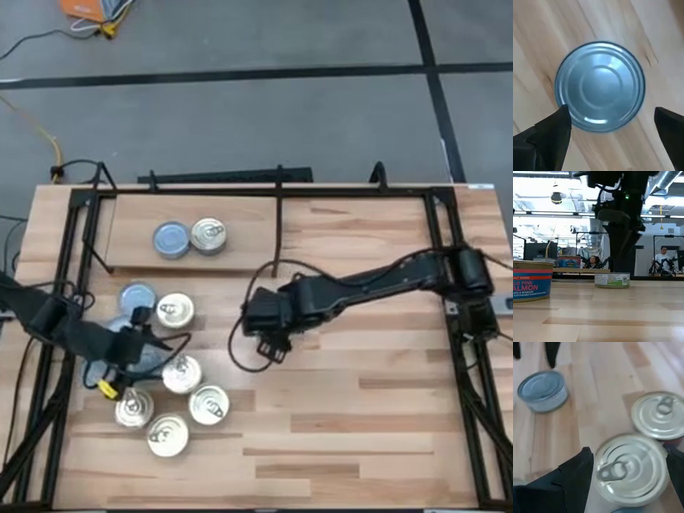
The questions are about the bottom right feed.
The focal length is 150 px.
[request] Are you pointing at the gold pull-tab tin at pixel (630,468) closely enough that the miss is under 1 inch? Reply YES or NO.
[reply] NO
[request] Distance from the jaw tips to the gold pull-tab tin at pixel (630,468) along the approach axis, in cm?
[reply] 5.2
